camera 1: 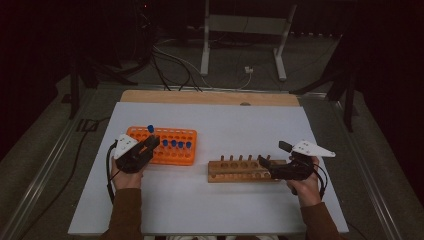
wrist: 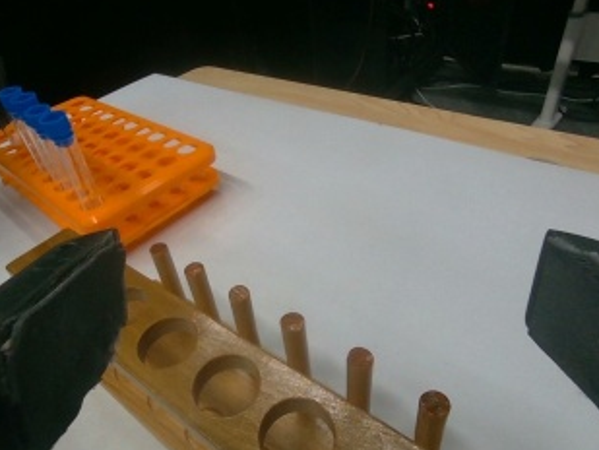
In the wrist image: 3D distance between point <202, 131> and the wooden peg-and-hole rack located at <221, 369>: 0.374 metres
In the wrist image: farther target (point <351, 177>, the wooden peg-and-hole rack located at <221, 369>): point <351, 177>
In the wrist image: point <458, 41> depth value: 1.867 metres
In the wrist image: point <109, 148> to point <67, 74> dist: 0.928 metres
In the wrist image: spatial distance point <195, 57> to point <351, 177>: 1.350 metres
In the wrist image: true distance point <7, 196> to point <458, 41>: 1.925 metres
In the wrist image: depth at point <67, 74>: 1.102 metres
